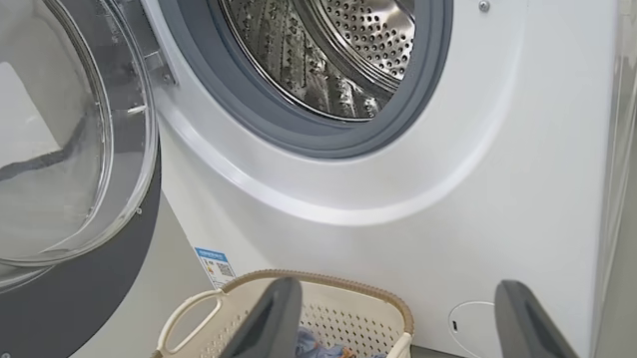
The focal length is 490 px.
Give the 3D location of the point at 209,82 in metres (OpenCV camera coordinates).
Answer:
(-0.121, -0.109, 0.591)

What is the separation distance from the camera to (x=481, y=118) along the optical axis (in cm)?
42.8

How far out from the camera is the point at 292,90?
623mm

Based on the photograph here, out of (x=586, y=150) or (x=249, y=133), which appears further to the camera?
(x=249, y=133)

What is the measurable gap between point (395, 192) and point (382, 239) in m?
0.06

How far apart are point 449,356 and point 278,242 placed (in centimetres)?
26.8

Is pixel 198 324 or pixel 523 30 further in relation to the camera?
pixel 198 324

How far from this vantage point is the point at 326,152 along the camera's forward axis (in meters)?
0.56

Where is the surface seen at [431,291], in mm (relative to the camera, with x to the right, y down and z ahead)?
(129, 129, 555)

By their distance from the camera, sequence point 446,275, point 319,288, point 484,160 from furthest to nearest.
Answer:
point 319,288 → point 446,275 → point 484,160

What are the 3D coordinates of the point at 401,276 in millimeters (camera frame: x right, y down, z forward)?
(97, 113, 569)

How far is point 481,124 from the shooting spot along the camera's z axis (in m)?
0.43

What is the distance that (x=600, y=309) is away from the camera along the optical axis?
1.584ft

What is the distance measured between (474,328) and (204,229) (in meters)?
0.41

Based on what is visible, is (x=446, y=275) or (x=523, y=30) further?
(x=446, y=275)

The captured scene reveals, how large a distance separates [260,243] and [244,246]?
3.4 cm

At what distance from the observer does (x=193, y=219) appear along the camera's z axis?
29.42 inches

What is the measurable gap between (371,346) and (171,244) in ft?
1.91

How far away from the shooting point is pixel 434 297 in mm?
559

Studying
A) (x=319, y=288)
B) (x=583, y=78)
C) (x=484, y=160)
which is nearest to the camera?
(x=583, y=78)

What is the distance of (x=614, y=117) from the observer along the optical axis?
14.07 inches

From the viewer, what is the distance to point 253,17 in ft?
2.02

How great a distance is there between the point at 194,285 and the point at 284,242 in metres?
0.33
